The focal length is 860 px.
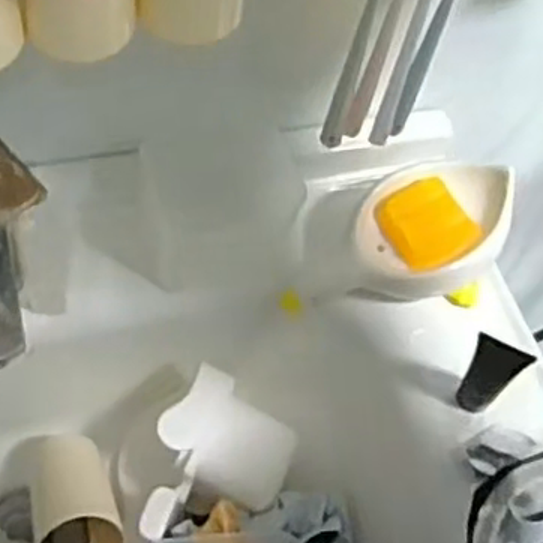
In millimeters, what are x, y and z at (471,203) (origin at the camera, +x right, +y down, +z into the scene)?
(154, -55, 698)

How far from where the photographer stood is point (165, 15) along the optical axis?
49.3cm

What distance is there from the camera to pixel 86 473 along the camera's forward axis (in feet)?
2.248

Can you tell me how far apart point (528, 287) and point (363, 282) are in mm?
591

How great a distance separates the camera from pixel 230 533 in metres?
0.646

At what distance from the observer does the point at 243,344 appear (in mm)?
745

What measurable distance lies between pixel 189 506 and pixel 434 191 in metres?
0.308

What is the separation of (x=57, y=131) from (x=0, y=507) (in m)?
0.324

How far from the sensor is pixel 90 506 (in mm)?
666

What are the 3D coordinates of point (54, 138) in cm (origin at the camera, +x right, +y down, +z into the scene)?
(-16.8, -10.2, 65.0)

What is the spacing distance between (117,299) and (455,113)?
51.0 cm

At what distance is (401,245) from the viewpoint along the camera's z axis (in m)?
0.683

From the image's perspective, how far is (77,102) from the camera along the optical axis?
0.639 meters

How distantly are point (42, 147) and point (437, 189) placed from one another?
309 mm

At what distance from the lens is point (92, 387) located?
75.1cm

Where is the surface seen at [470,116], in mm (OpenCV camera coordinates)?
(223, -179, 1004)

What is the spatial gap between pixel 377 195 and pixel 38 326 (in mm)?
283

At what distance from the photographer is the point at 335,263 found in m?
0.683
